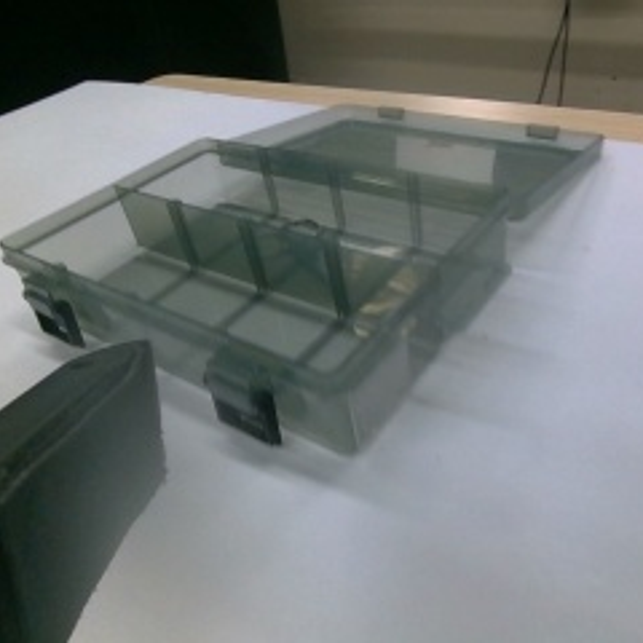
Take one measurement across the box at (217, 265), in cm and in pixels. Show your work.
Actual size ≈ 22.4 cm
Opposite edges: (1, 242), (491, 294)
Apparent size = √((491 − 1)² + (294 − 242)²) = 493 px
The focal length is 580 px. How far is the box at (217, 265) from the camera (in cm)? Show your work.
Depth = focal length × actual size / apparent size = 580 × 22.4 / 493 = 26.4 cm
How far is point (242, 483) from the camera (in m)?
0.196
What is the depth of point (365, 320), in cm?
25.1
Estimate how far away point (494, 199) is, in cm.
25.3
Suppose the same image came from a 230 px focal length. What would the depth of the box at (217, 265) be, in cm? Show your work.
Depth = focal length × actual size / apparent size = 230 × 22.4 / 493 = 10.5 cm
